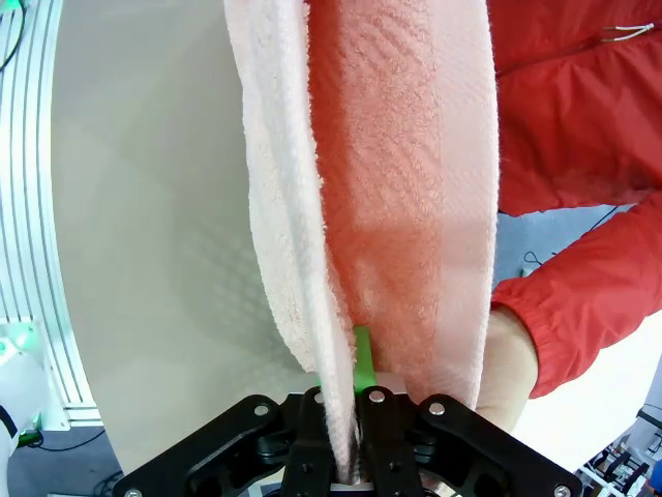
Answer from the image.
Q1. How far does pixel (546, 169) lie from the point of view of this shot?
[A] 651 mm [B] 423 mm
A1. B

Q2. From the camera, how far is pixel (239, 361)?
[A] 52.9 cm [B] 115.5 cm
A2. A

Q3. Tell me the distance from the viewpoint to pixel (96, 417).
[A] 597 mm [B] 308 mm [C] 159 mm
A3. A

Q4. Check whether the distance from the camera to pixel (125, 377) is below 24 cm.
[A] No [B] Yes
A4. A

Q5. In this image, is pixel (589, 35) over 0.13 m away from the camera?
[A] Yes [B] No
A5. A

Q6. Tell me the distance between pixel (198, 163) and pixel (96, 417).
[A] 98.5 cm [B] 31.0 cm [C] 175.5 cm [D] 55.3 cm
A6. D

